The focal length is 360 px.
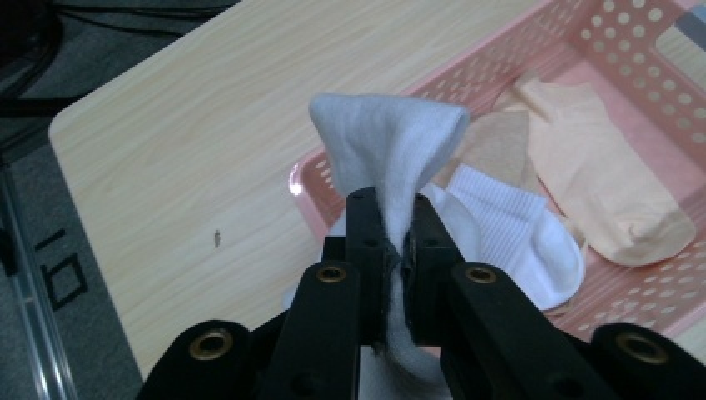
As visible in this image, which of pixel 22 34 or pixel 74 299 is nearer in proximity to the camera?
pixel 74 299

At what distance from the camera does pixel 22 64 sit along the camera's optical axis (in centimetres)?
123.0

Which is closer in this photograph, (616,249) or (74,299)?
(616,249)

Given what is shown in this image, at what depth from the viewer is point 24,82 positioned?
120.7 centimetres

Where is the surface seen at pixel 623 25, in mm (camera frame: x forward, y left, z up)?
(282, -213, 137)

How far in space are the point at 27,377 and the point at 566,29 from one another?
4.563ft

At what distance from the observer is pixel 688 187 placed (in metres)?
0.290

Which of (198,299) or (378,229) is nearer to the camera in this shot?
(378,229)

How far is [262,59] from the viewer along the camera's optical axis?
0.370m

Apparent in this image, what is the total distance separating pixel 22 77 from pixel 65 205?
519 millimetres

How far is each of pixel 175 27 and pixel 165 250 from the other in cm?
114.0

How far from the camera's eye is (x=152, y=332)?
316mm

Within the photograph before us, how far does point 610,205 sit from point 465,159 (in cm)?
12.2

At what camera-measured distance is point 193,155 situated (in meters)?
0.353

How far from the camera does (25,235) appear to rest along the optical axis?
106.7cm

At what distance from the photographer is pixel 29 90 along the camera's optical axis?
1205 mm

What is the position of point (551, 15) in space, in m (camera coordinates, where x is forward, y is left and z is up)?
(0.281, -0.156, 0.145)

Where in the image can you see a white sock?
(385,142)
